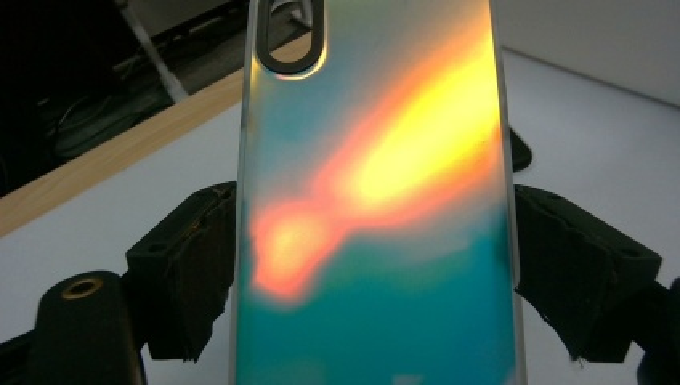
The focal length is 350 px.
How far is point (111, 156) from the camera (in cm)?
37.9
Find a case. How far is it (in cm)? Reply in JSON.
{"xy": [377, 199], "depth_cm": 8.0}
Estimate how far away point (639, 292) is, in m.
0.065
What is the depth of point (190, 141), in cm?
34.4
